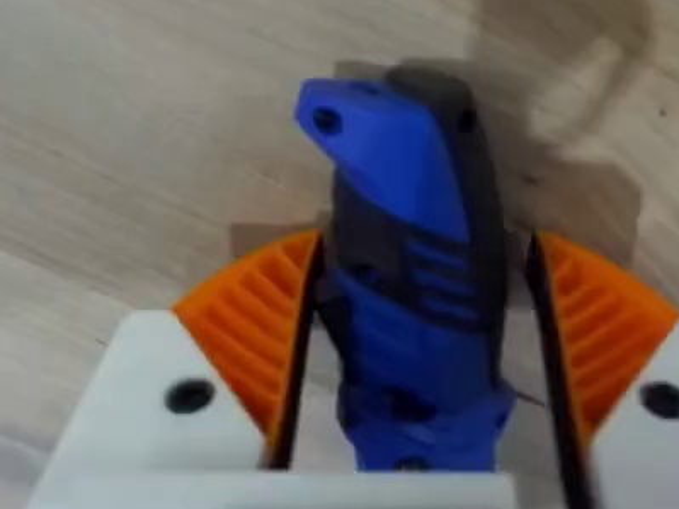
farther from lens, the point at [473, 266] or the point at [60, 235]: The point at [60, 235].
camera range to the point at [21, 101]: 8 inches.
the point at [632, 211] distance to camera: 7 inches.
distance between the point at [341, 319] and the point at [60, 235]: 4 inches.
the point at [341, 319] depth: 8 inches.
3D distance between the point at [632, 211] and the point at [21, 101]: 7 inches.
